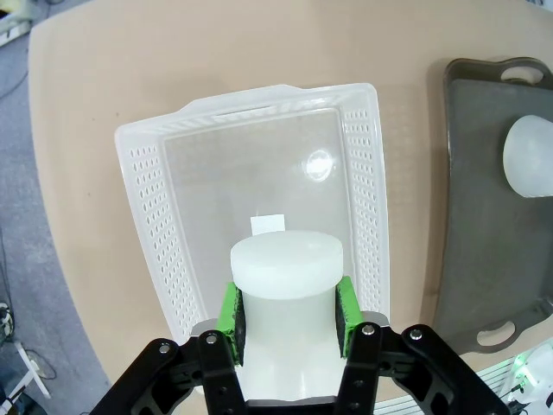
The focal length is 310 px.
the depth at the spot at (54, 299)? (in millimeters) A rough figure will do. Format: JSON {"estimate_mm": 1266}
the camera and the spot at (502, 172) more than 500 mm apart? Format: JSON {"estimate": false}
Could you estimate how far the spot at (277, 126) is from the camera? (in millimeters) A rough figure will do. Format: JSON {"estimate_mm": 301}
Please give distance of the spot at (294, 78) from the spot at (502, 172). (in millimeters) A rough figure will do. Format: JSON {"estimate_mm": 277}
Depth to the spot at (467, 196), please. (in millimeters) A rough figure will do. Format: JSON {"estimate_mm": 322}
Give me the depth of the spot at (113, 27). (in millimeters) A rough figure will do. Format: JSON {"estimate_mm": 261}
